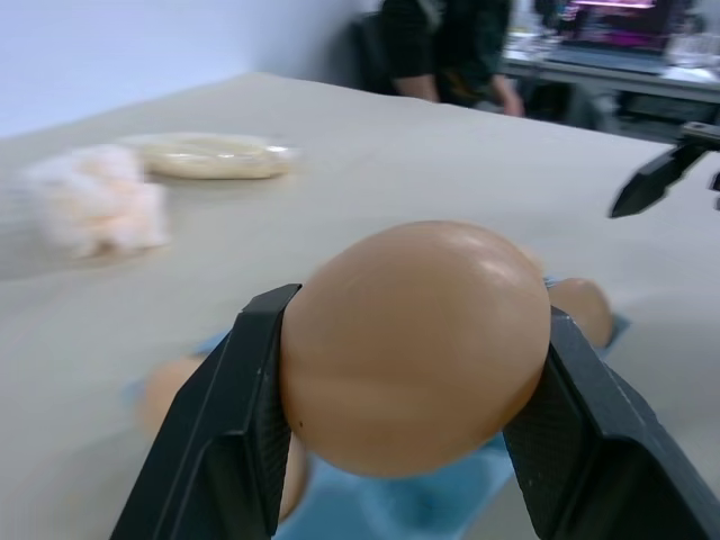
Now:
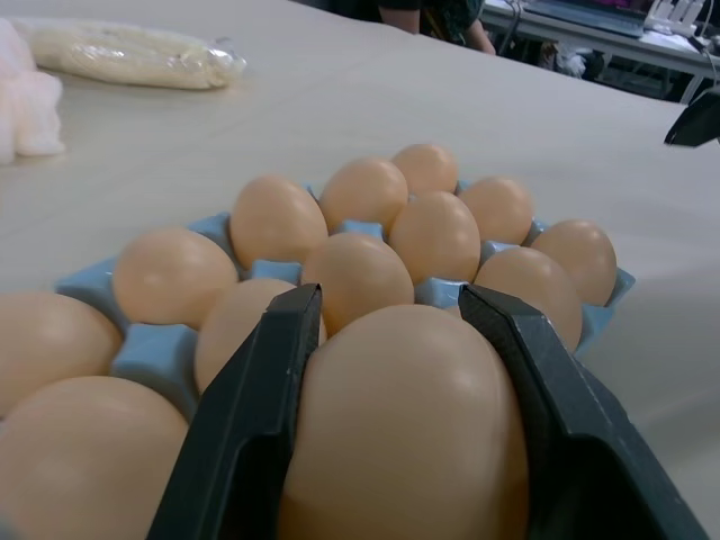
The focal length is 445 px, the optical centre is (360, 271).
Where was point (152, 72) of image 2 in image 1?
[226, 169]
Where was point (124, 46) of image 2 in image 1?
[204, 152]
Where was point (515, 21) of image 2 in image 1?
[536, 71]
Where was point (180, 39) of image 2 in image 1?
[247, 142]
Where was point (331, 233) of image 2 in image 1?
hidden
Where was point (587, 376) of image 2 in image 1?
on the gripper
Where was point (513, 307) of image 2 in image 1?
on the gripper
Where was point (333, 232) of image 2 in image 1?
hidden
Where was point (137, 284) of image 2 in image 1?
hidden
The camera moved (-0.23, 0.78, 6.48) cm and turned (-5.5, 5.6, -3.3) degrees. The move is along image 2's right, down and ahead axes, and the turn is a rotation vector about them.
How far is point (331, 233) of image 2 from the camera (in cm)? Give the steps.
Same point in image 1: hidden, so can't triangulate
Estimated depth ≈ 20.2 cm
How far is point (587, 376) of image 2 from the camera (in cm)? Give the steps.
Same point in image 1: it moves with the camera, so can't triangulate
Estimated depth ≈ 6.4 cm
